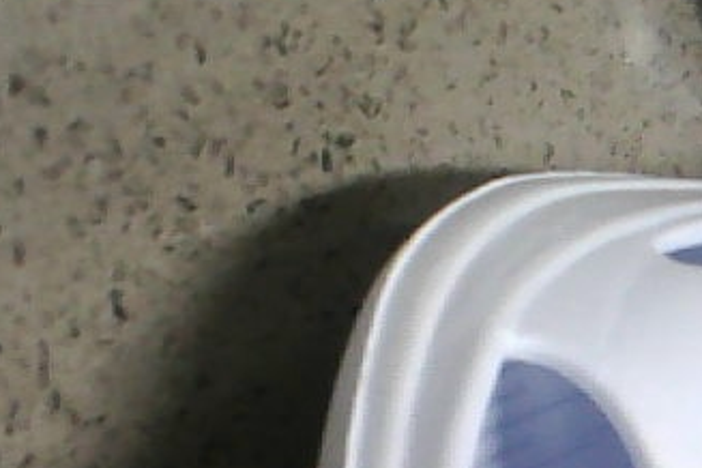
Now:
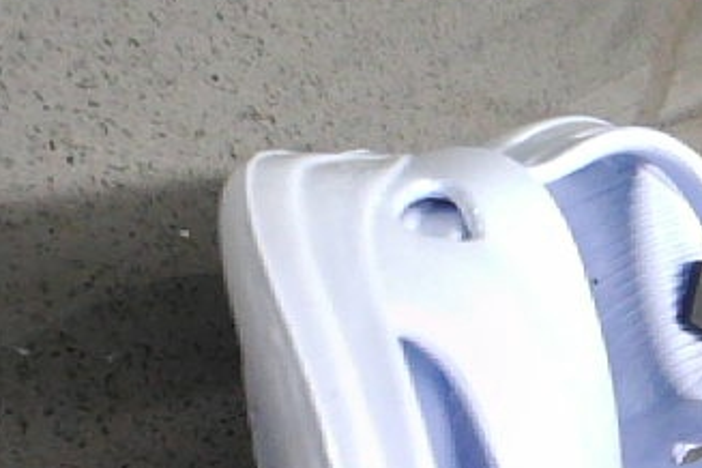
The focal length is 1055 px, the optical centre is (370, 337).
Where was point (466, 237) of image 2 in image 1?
moved
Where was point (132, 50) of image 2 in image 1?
out of view
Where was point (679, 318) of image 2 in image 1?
out of view
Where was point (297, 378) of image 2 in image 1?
moved
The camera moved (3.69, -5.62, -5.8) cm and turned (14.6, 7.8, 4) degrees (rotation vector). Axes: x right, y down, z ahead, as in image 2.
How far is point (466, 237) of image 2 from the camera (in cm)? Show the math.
Match in image 1: it moved, so can't triangulate
Estimated depth ≈ 17.2 cm
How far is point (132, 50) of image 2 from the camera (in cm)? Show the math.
Match in image 1: out of view, so can't triangulate
Estimated depth ≈ 30.3 cm
